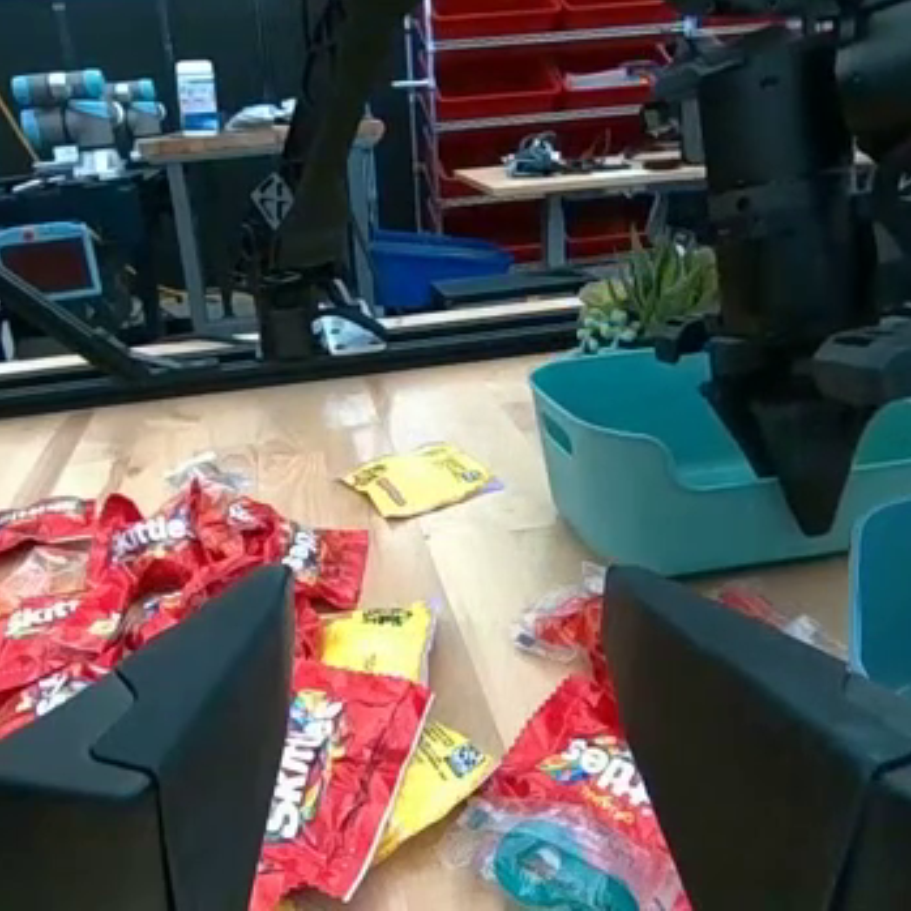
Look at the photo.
Does the blue bin at (666, 502) appear on the left or right relative to the tool tip? Answer: Should be right.
Looking down the gripper's axis, how far ahead of the tips is the yellow packet at (429, 478)? Answer: 397 millimeters more.
Tell me how the hand must move, in its own frame, to be at the red candy packet at (358, 713). Answer: 16 millimeters to the left, 141 millimeters down and 157 millimeters forward from the fingertips.
Along the gripper's pointing direction, would the blue bin at (666, 502) lie beyond a 100 millimeters advance? (Y/N) Answer: Y
